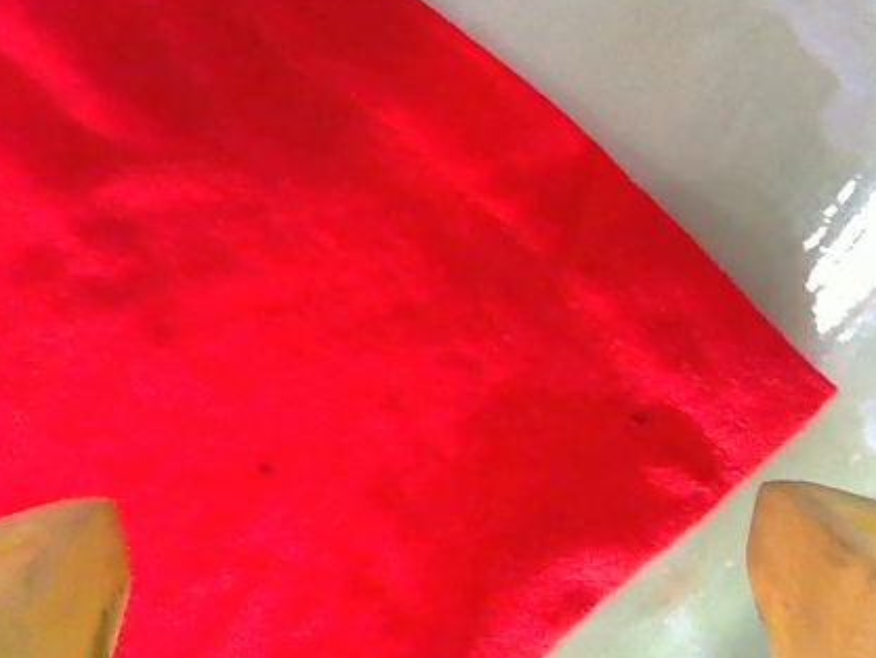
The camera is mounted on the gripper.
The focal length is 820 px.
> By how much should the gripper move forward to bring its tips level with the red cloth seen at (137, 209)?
The fingertips would come level with the red cloth seen at (137, 209) after a forward move of 4.9 cm.
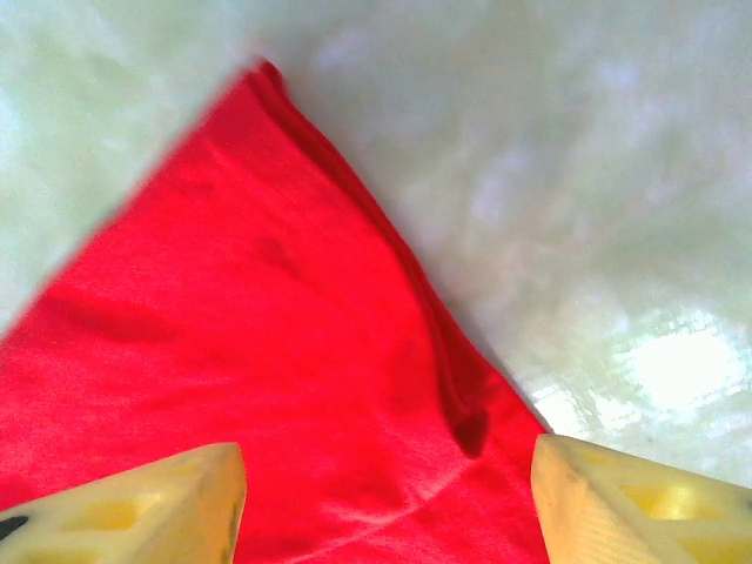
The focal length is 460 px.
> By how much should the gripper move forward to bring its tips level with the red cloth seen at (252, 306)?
The fingertips would come level with the red cloth seen at (252, 306) after a forward move of 5.9 cm.
